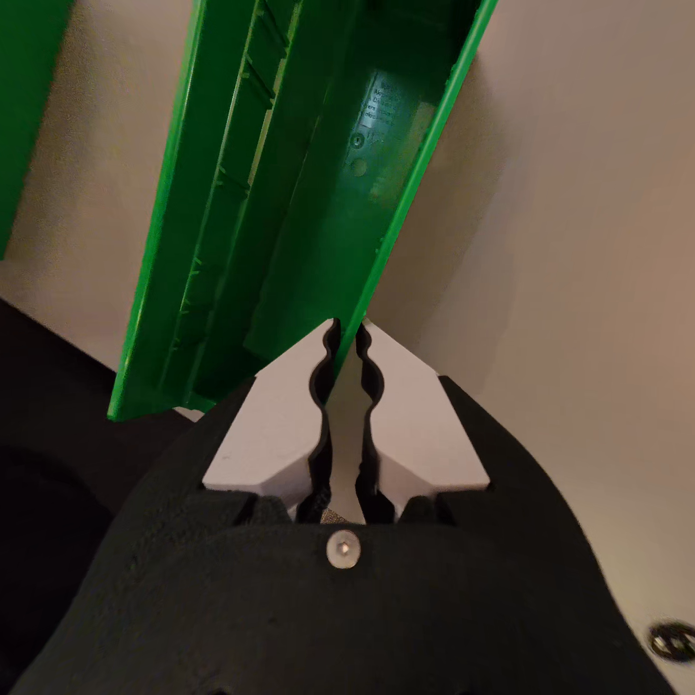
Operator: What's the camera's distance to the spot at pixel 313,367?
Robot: Around 9.8 centimeters.
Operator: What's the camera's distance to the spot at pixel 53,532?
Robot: Around 29.2 centimeters.
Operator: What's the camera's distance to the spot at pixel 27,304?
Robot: Around 31.1 centimeters.
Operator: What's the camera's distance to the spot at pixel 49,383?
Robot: Around 33.4 centimeters.
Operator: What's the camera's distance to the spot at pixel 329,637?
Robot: Around 4.0 centimeters.
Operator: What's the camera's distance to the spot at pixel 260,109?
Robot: Around 14.8 centimeters.
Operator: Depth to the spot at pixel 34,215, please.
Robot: Around 28.8 centimeters.
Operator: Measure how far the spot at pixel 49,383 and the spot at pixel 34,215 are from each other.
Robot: Around 18.1 centimeters.
